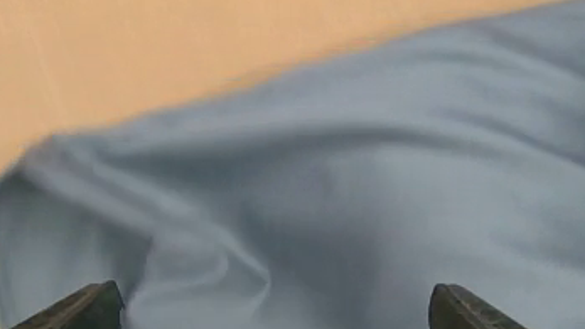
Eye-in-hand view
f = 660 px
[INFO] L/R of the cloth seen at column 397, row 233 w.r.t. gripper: right
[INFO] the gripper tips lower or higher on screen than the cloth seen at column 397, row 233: lower
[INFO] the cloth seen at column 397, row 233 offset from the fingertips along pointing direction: 0.130 metres
